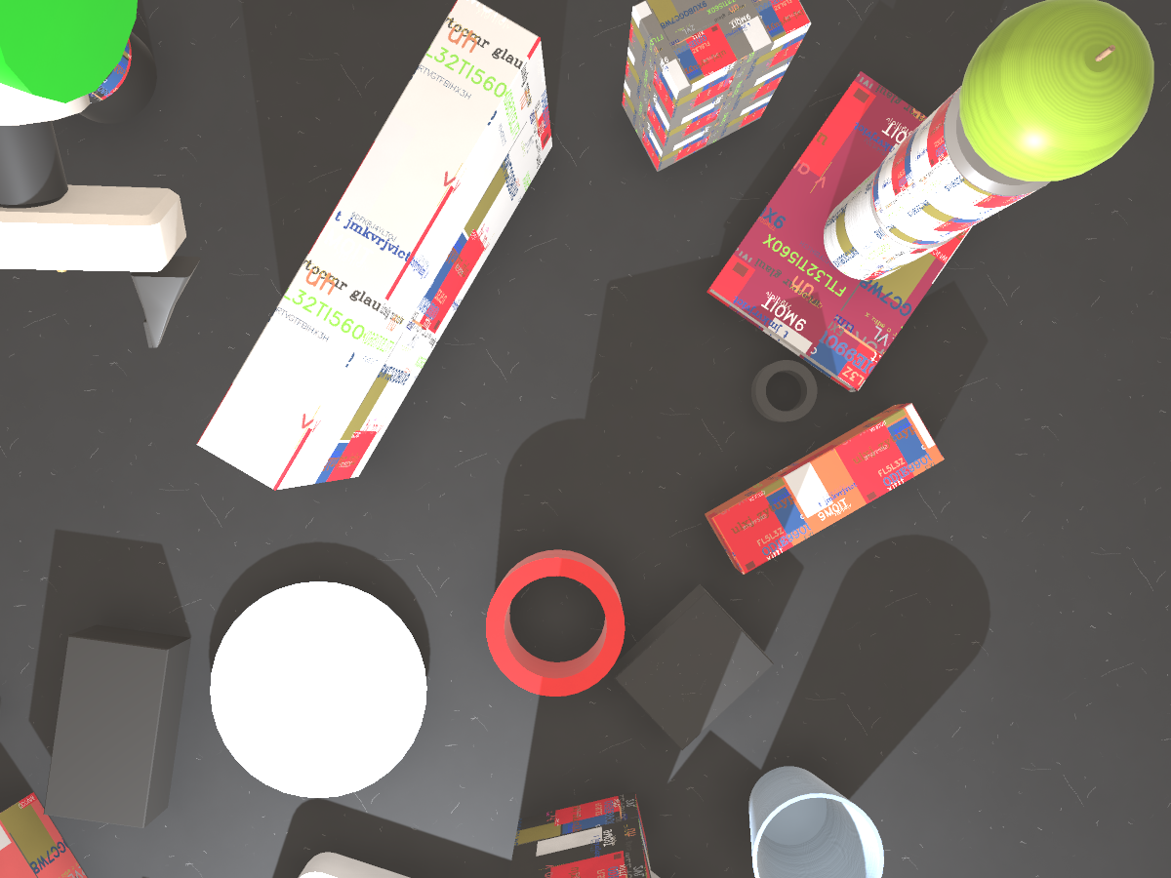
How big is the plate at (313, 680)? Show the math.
True size ≈ 16.8 cm
Opposite edges: (270, 593), (366, 786)
Apparent size = √((366 - 270)² + (786 - 593)²) = 216 px
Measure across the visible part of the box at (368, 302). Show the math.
True size ≈ 30.3 cm
Opposite edges: (263, 483), (528, 31)
Apparent size = √((528 - 263)² + (483 - 31)²) = 524 px
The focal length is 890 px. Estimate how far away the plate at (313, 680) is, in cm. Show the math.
Distance = focal length × true size / apparent size = 890 × 16.8 / 216 = 69.2 cm
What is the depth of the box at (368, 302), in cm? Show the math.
Distance = focal length × true size / apparent size = 890 × 30.3 / 524 = 51.5 cm
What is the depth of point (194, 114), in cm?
71.1
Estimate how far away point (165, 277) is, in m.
0.494
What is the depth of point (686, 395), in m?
0.710
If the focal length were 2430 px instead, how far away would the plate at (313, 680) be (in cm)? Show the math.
Distance = focal length × true size / apparent size = 2430 × 16.8 / 216 = 189.0 cm
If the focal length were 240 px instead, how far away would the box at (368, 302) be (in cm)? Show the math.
Distance = focal length × true size / apparent size = 240 × 30.3 / 524 = 13.9 cm
